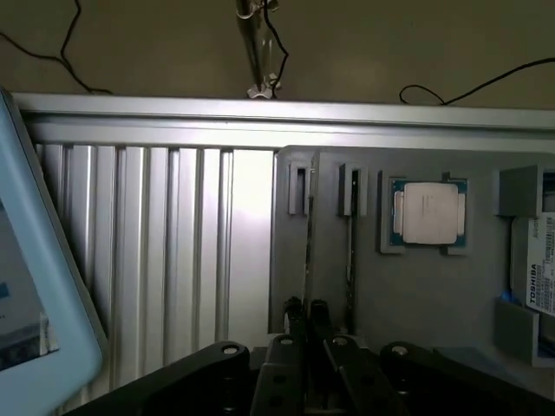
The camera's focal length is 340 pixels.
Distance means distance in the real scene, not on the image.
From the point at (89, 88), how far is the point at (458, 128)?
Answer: 1178 mm
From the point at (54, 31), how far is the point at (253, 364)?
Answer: 1385 mm
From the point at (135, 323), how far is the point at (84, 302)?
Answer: 44 mm
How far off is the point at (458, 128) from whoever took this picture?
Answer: 254 mm
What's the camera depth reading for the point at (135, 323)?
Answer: 253 mm
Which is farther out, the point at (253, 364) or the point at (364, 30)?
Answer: the point at (364, 30)
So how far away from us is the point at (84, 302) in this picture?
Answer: 222 mm
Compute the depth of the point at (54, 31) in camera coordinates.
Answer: 1101 mm
